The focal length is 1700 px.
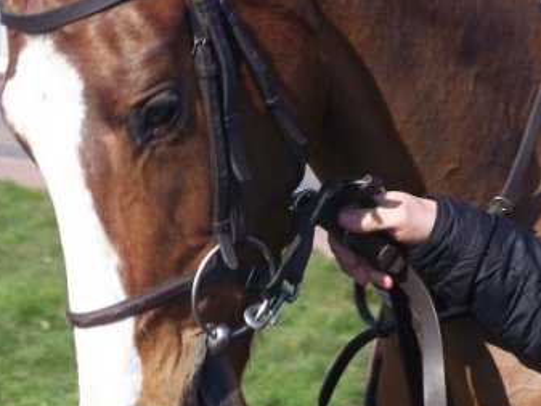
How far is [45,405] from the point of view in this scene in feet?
20.6

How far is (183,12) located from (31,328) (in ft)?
16.2

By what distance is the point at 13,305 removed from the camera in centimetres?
769

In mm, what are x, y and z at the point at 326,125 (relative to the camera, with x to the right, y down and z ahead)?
(97, -133, 2934)

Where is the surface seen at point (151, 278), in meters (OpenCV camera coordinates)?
(-0.18, 0.12, 2.63)

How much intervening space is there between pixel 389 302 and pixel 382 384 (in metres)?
0.29

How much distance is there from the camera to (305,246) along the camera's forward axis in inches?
111

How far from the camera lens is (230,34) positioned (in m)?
2.69

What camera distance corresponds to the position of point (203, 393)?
2675 mm

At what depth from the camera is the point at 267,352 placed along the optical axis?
7.30 m

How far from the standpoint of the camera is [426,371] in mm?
2888

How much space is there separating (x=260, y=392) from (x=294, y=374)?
0.25 metres

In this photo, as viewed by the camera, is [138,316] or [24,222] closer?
[138,316]

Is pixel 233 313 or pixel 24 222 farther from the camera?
pixel 24 222

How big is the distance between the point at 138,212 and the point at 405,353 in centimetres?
69

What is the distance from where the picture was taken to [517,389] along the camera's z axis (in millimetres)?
2953

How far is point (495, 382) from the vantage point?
9.77ft

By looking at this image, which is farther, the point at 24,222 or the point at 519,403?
the point at 24,222

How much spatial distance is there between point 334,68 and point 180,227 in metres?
0.42

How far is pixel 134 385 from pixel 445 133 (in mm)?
770

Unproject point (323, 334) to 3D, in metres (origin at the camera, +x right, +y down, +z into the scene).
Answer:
(0.24, 0.59, 7.58)
